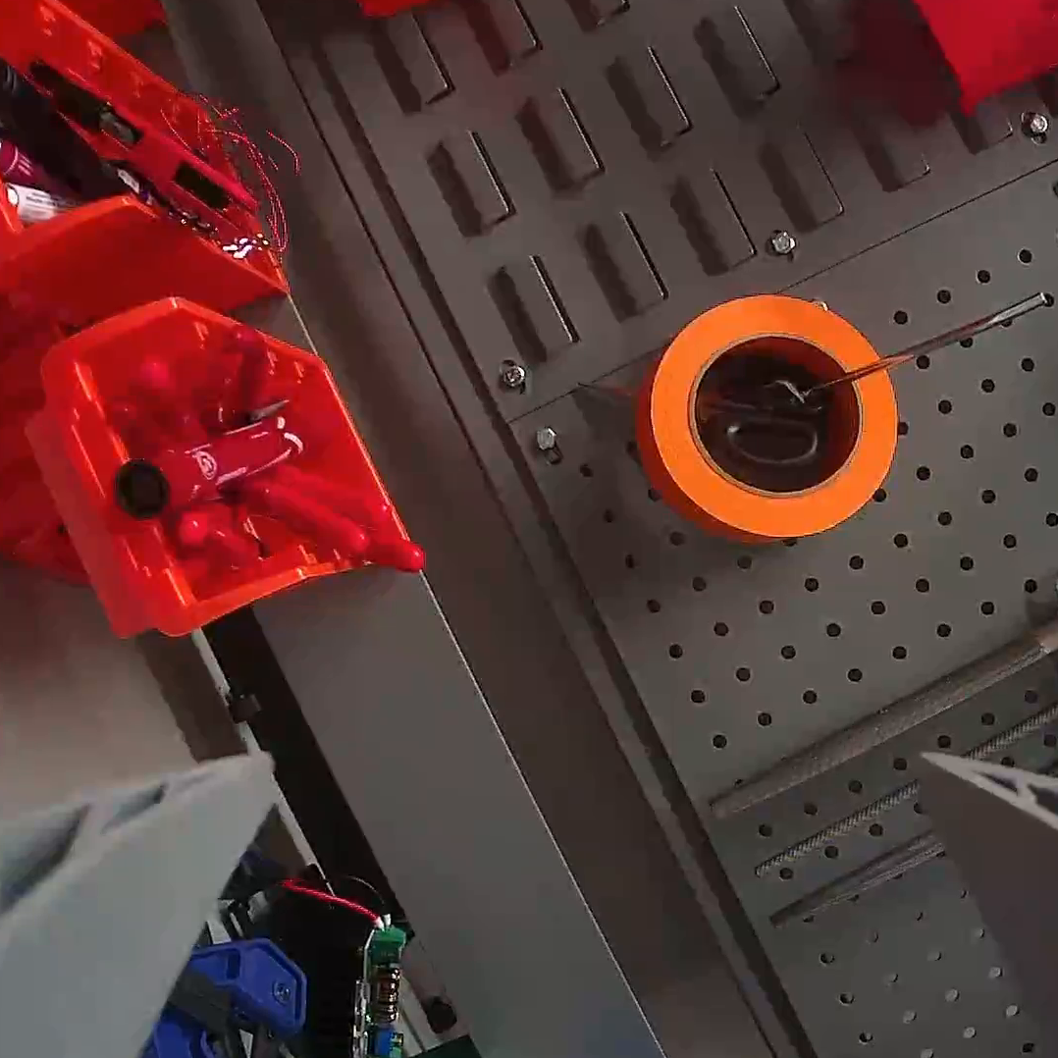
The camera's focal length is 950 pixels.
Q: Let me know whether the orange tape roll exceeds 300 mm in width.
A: No.
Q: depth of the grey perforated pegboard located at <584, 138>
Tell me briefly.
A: 480 mm.
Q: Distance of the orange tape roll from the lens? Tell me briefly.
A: 441 mm or so.
